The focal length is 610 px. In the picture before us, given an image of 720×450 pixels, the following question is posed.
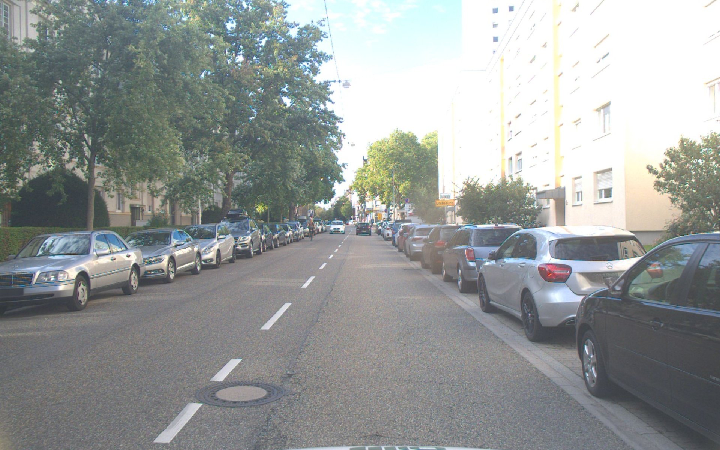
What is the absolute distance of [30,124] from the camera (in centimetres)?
2073

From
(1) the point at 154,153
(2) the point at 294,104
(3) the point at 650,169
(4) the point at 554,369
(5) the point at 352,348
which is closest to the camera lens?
(4) the point at 554,369

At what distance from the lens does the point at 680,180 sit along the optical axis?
18.4 m

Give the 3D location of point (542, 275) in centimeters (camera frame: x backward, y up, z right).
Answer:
(-780, -67, 228)

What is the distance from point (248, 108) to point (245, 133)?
1783 millimetres

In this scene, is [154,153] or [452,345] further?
[154,153]

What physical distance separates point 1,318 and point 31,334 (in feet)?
8.58

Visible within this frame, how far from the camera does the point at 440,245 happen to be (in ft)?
61.2

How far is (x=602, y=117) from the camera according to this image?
1078 inches

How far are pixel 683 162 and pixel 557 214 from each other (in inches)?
615

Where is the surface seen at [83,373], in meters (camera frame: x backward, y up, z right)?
(-5.98, -1.43, -2.80)

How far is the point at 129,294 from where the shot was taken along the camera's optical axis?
13.3m

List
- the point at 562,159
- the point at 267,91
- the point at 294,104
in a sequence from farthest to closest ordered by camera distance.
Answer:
the point at 294,104 > the point at 267,91 > the point at 562,159

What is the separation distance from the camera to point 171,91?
22.4 meters

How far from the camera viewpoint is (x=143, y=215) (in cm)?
5119

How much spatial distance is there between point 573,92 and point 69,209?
81.1 feet

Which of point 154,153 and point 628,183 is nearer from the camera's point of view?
point 154,153

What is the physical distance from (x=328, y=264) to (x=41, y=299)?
13.3 meters

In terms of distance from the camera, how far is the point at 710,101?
899 inches

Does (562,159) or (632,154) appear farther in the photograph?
(562,159)

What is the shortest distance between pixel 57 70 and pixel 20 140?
2.95 m

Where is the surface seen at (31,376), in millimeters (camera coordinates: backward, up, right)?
(-5820, -1423, -3215)

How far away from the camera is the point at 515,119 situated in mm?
46649
